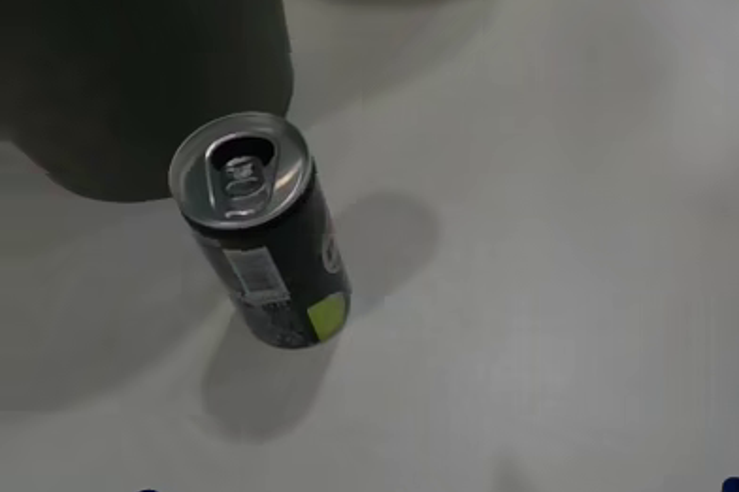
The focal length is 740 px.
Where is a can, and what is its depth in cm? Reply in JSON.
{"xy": [259, 204], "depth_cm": 26.3}
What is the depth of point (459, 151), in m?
0.399
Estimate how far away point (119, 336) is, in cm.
35.1
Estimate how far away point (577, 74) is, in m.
0.424
